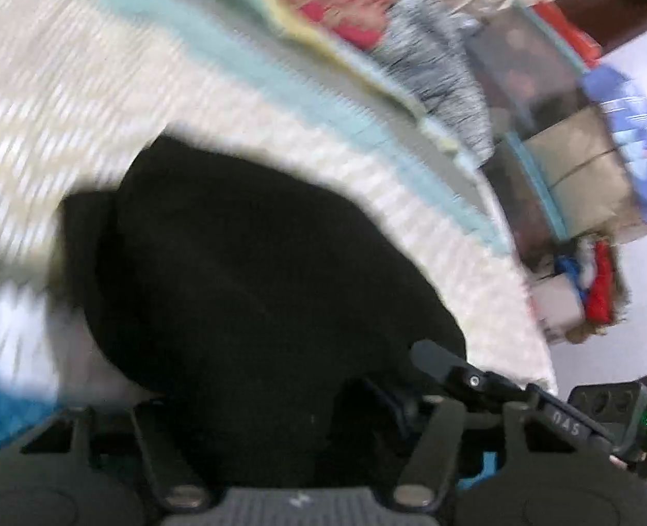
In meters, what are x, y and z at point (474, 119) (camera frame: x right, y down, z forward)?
(0.400, -0.381, 0.911)

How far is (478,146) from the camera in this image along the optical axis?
3.080 feet

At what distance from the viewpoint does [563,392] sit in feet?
4.225

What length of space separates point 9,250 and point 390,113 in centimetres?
62.7

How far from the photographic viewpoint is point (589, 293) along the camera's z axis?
0.846 m

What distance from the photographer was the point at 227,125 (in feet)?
0.997

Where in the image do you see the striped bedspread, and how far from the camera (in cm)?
(5, 91), 14.8 cm

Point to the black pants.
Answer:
[238, 266]

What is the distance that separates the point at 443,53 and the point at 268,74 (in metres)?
0.609

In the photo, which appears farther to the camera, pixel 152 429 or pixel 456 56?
pixel 456 56

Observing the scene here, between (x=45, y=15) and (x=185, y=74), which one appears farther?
(x=185, y=74)

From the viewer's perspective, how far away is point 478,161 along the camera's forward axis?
959mm

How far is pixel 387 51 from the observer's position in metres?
0.696

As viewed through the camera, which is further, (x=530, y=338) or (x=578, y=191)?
(x=578, y=191)

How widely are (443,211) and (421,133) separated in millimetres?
229

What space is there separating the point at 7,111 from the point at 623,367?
1.706 metres

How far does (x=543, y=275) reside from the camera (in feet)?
3.212

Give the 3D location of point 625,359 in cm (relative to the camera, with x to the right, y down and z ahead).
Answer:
(117.1, 33.7, 110.9)

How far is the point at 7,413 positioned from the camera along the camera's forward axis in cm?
10.3
